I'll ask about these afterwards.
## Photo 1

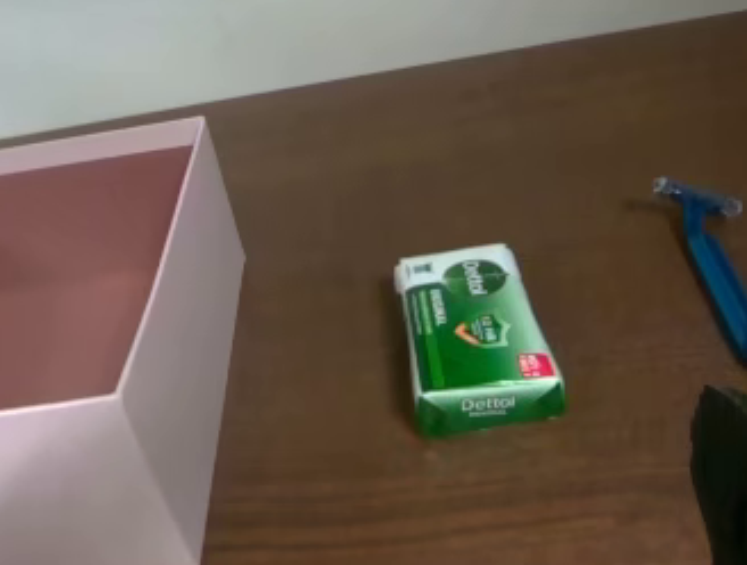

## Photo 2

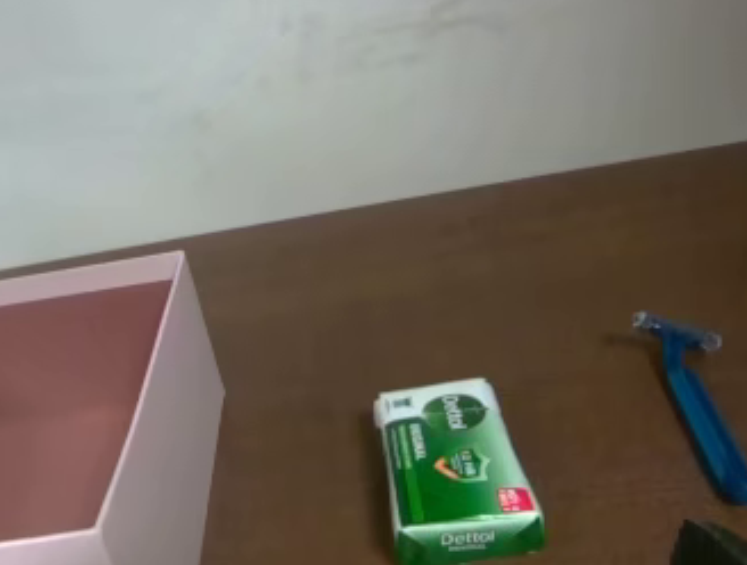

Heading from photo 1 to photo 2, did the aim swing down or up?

up

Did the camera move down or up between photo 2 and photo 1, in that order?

down

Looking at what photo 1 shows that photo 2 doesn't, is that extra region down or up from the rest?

down

